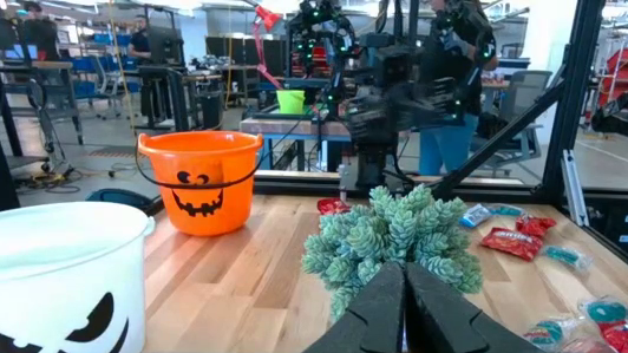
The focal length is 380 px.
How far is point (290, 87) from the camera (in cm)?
211.4
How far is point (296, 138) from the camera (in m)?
1.756
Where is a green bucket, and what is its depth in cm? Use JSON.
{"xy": [290, 98], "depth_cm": 199.6}
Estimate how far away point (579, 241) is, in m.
0.606
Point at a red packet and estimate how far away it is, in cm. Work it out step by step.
Location: (503, 240)
Endpoints: (488, 234), (538, 251)
Size in the image = sqrt((538 - 488)**2 + (251 - 234)**2) = 53 px
True size ~ 7.7 cm
Distance from the camera = focal length * true size / size in the image = 380 * 7.7 / 53 = 55.2 cm
